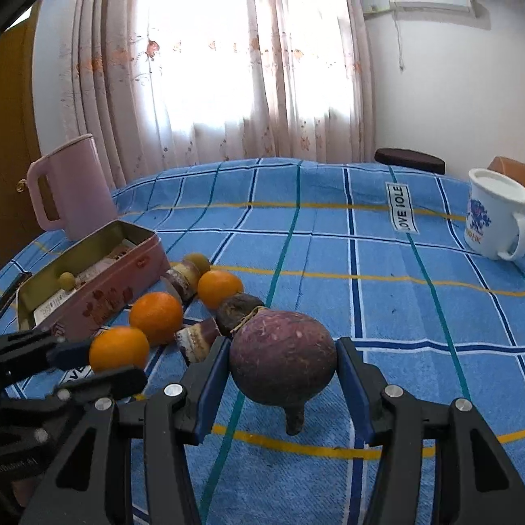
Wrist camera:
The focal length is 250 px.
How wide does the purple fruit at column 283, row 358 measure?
Somewhere near 4.4 cm.
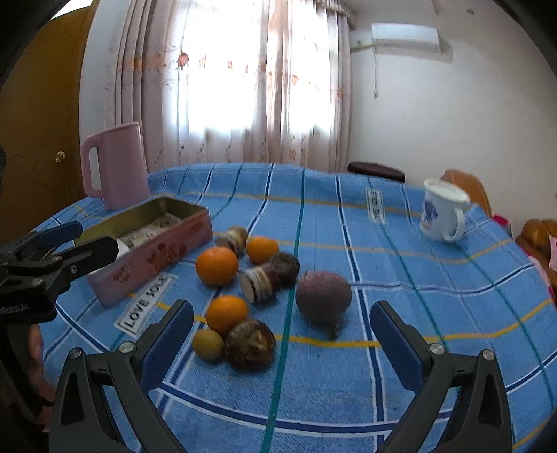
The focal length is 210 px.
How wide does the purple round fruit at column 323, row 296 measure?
Somewhere near 4.7 cm.
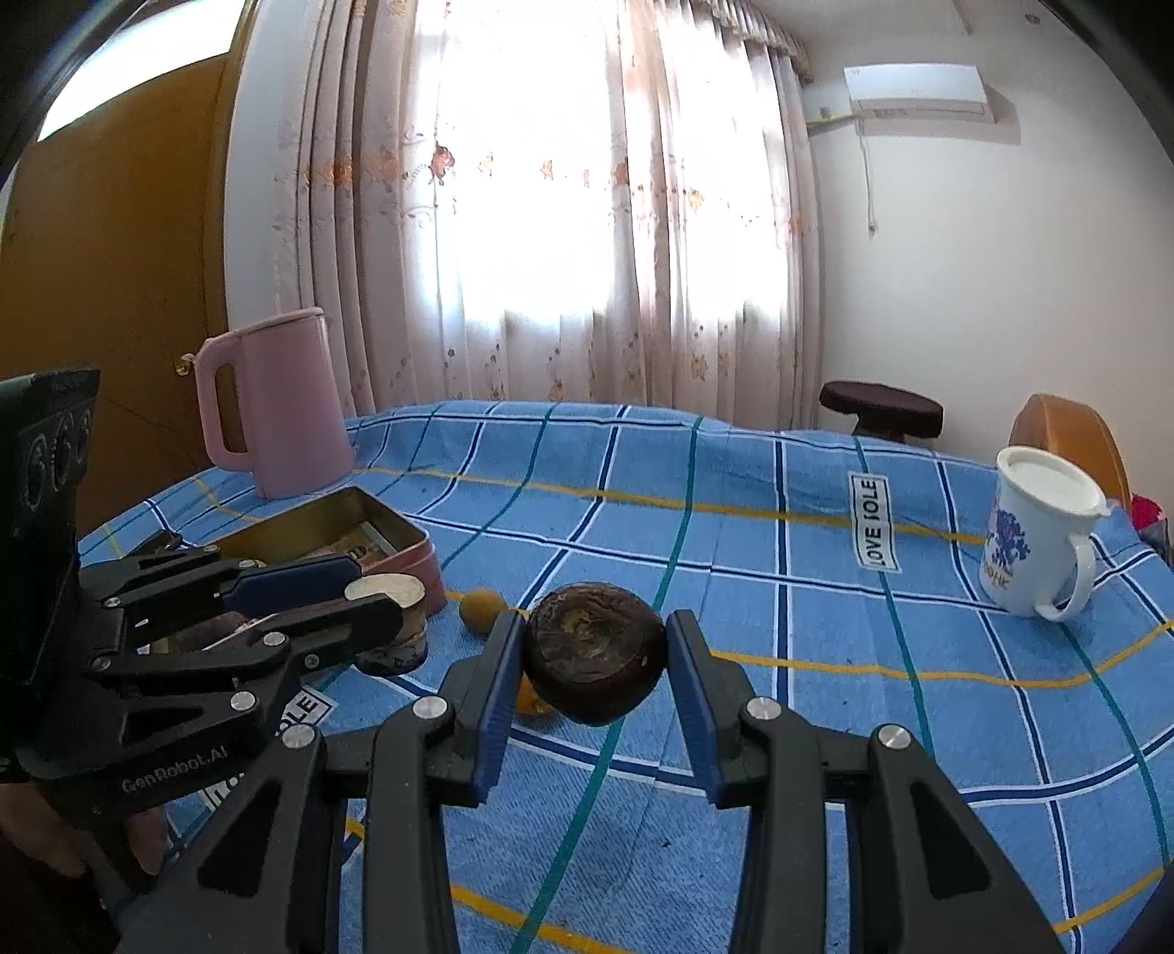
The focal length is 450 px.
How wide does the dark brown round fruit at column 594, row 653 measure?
Somewhere near 3.8 cm.
